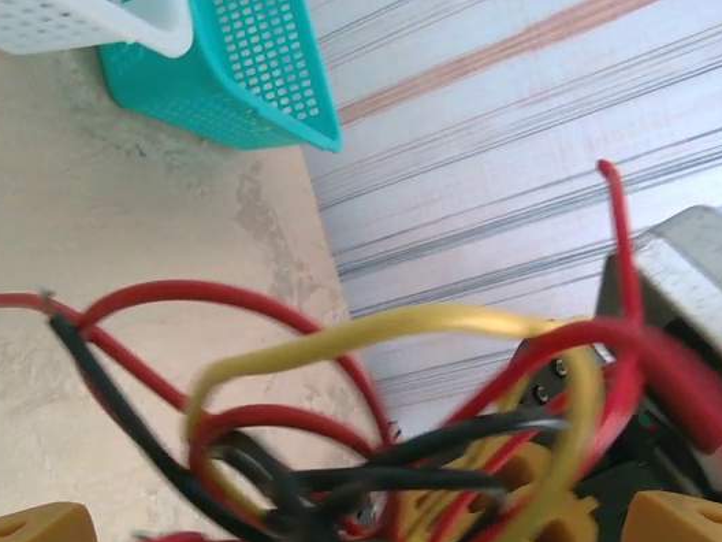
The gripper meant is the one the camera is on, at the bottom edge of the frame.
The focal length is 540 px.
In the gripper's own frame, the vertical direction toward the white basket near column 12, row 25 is up.
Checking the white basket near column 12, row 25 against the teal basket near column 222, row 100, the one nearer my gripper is the white basket.
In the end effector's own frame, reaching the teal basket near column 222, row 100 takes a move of 9.6 cm left, 4.8 cm up and 35.0 cm forward.
